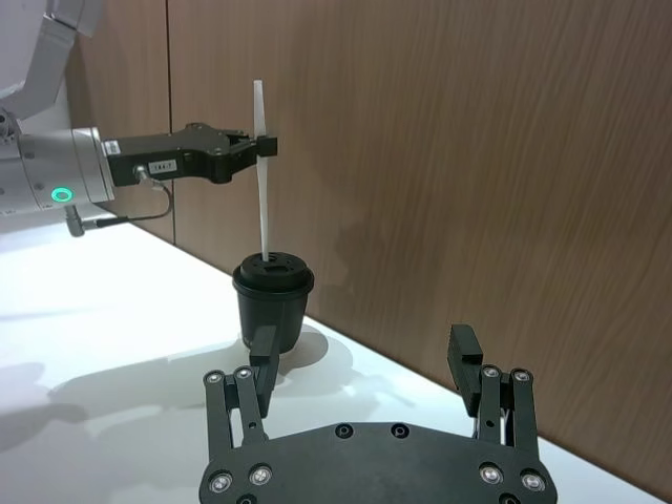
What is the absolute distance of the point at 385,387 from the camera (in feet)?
1.463

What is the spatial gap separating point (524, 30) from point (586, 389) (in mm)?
312

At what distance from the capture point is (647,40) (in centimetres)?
28.2

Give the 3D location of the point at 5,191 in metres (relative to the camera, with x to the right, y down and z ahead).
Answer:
(-0.252, -0.046, 0.310)

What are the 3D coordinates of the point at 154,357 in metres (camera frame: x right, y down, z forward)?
(-0.200, 0.115, 0.449)

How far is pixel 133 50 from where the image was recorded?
2.138 feet

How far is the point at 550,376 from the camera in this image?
38.6 cm

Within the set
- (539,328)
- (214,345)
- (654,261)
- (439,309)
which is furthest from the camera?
(214,345)

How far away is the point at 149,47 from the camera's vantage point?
2.048 ft

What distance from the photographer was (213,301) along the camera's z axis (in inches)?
22.36

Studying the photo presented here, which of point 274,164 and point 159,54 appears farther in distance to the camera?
point 159,54

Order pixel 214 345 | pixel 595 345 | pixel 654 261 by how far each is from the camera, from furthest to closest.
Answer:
pixel 214 345
pixel 595 345
pixel 654 261

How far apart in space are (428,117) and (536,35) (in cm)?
10.7

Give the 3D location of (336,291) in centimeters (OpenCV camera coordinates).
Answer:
(-0.2, 4.9, 52.2)

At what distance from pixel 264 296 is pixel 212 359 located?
0.344 feet

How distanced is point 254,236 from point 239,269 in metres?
0.143

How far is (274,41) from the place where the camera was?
0.476m

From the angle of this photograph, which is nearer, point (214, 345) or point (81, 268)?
point (214, 345)

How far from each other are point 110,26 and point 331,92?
47.6 centimetres

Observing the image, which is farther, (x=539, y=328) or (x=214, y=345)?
(x=214, y=345)

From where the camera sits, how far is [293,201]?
1.725ft

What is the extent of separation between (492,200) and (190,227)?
0.494 metres

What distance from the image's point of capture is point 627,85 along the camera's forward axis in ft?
0.967
